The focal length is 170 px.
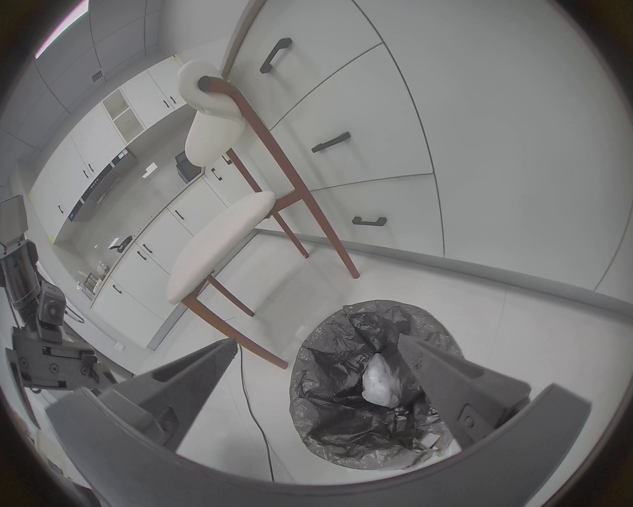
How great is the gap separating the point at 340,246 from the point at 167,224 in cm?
142.5

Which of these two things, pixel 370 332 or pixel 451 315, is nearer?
pixel 370 332

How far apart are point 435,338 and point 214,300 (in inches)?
52.32

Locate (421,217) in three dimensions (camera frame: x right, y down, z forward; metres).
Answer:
(0.227, -0.079, 0.328)

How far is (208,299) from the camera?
47.77 inches

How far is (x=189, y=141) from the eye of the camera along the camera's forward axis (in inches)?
17.74

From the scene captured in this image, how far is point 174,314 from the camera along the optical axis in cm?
121.6

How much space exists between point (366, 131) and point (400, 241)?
0.941 ft

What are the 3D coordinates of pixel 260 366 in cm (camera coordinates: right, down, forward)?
(-20.1, 40.8, 54.0)

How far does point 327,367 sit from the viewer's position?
0.803 feet

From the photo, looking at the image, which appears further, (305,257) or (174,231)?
(174,231)

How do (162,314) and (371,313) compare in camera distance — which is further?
(162,314)

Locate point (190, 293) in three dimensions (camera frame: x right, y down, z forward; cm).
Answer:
(-26.4, 8.3, 30.5)

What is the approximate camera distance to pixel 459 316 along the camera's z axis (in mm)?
335

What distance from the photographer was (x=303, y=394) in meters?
0.202

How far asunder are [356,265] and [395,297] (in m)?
0.220

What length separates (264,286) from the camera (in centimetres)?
91.2

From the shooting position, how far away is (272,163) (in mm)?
536

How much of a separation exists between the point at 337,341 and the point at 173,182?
218.1cm

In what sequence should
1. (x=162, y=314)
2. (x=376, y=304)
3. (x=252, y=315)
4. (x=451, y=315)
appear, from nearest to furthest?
(x=376, y=304), (x=451, y=315), (x=252, y=315), (x=162, y=314)

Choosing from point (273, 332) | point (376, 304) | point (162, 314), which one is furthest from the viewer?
point (162, 314)

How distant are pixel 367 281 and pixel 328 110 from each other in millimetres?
509

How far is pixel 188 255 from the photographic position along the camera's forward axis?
400mm
